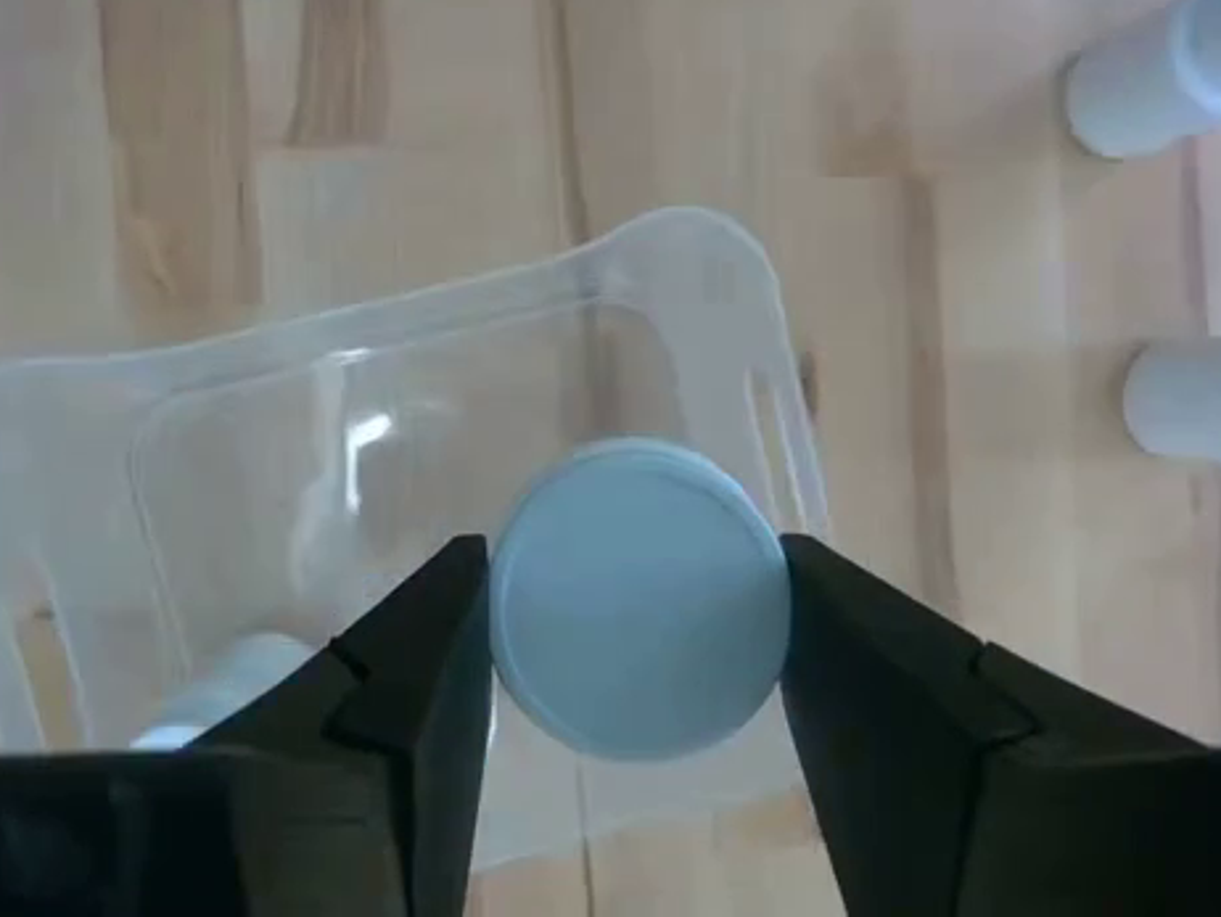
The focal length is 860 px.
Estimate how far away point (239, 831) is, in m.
0.036
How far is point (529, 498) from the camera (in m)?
0.100
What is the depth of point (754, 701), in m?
0.098
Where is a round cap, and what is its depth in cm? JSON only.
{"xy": [640, 585], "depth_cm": 9.8}
